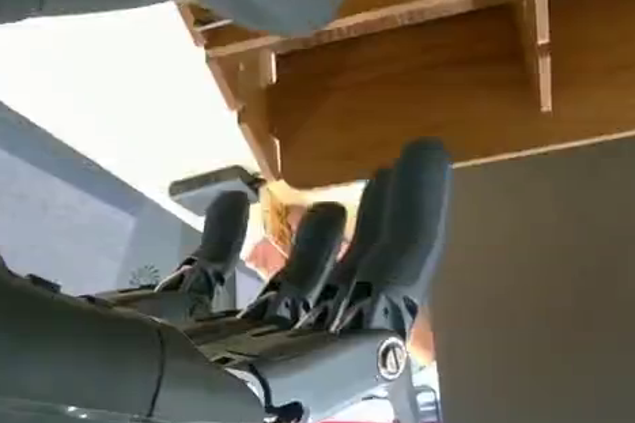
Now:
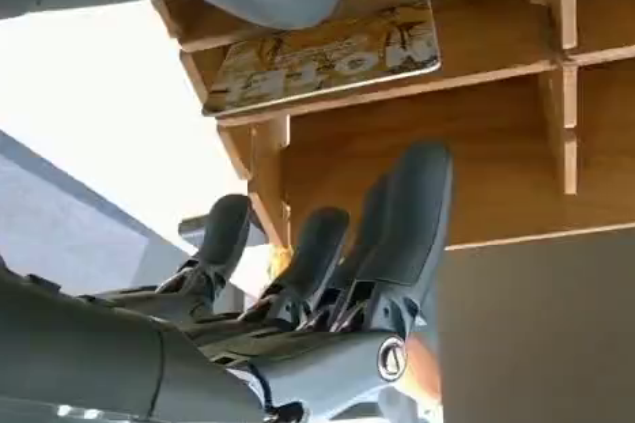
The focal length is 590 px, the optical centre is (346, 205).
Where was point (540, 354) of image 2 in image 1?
[526, 283]
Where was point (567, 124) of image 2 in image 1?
[540, 40]
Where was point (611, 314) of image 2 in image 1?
[592, 243]
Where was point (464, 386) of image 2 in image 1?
[454, 318]
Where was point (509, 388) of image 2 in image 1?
[497, 316]
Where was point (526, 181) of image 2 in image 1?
[506, 101]
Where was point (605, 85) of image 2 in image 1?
[578, 8]
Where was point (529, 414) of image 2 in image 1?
[517, 338]
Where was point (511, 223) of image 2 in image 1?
[492, 142]
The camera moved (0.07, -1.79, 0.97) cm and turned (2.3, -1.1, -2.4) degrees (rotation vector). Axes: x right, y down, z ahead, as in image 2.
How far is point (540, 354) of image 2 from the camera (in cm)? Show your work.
Match in image 1: (526, 283)
Lens distortion: small
Without the rotation = (526, 283) rotated by (-2.3, 1.1, 2.4) degrees = (536, 316)
Parallax in y = 316 − 354 = -38 px
Pixels from centre = 316 − 205 = 111 px
Depth = (focal length × move down − pixels from centre × move ahead) / parallax = (590 × (-1.79) − 111 × 0.97) / (-38) = (-1056.1 − 107.67) / (-38) = -1163.77 / (-38) = 30.6 cm
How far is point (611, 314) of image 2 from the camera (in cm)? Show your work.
Match in image 1: (592, 243)
Lens distortion: small
Without the rotation = (592, 243) rotated by (-2.3, 1.1, 2.4) degrees = (604, 278)
Parallax in y = 278 − 314 = -36 px
Pixels from centre = 278 − 205 = 73 px
Depth = (focal length × move down − pixels from centre × move ahead) / parallax = (590 × (-1.79) − 73 × 0.97) / (-36) = (-1056.1 − 70.81) / (-36) = -1126.91 / (-36) = 31.3 cm
